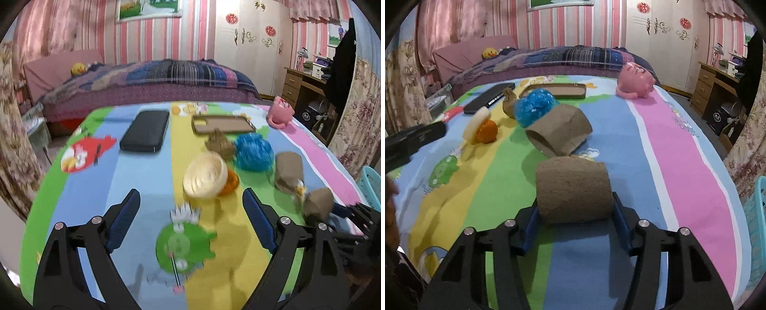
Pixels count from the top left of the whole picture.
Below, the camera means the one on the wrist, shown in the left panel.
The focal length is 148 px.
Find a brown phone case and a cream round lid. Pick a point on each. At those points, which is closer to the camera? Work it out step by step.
Brown phone case: pixel (222, 124), depth ≈ 34.3 cm
Cream round lid: pixel (204, 175), depth ≈ 18.6 cm
Comparison: 18.6 < 34.3
Answer: cream round lid
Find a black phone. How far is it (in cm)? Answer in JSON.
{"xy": [145, 130], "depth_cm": 29.0}
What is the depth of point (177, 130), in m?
0.319
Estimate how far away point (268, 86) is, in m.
2.324
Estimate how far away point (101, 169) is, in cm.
21.6
